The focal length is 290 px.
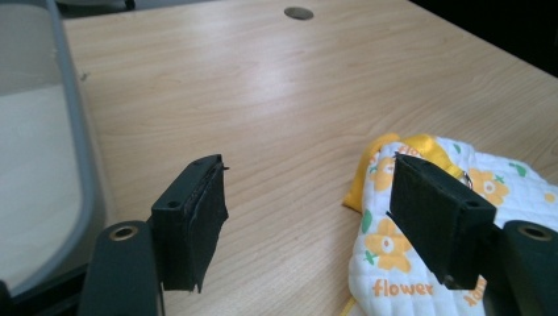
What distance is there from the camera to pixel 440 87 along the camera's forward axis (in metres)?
0.365

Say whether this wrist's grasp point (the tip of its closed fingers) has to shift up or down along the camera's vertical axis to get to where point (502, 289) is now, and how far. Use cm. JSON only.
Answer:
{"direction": "down", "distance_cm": 2.1}

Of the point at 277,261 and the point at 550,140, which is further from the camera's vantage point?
the point at 550,140

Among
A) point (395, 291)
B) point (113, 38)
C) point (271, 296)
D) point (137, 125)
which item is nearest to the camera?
point (395, 291)

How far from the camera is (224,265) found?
0.634 ft

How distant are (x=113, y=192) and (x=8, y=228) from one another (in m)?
0.066

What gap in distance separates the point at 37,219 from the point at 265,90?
0.231 meters

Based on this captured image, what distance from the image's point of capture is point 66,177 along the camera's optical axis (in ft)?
0.736

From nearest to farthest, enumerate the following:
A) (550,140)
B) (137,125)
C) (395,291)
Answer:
(395,291), (137,125), (550,140)

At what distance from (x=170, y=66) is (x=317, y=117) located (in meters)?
0.184

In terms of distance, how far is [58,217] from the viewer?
202mm

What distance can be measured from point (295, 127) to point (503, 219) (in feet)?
0.595

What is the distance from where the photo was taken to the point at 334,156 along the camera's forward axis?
0.882 feet

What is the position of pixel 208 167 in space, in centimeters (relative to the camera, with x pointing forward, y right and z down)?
(8.7, -2.1, 0.3)

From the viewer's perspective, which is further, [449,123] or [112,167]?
[449,123]

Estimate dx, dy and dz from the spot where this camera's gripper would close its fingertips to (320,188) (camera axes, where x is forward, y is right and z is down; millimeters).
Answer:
(129, 25, 19)

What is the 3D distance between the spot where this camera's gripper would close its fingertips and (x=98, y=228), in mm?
86

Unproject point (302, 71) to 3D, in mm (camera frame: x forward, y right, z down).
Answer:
(354, 28, -107)

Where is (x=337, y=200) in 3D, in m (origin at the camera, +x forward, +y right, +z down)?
(0.236, 0.048, 0.035)

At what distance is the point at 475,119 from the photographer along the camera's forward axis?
1.079 ft

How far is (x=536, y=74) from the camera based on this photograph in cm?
41.2

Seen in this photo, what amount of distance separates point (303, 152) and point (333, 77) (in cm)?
13.6

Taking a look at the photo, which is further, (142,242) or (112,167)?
(112,167)

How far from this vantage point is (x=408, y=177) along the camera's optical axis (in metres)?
0.088

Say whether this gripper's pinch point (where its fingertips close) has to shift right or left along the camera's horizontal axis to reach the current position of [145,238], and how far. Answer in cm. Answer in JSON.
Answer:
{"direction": "left", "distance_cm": 3.9}

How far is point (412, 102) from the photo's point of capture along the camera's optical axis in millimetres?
338

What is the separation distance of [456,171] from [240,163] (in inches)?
6.54
